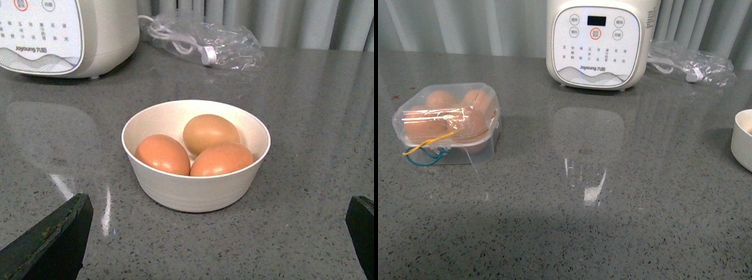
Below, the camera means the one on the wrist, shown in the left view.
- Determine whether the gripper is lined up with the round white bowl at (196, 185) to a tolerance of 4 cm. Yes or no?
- no
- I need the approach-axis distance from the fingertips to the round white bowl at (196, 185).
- about 8.8 cm
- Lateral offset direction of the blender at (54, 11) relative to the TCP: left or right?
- left
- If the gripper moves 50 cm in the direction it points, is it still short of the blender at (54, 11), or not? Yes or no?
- no
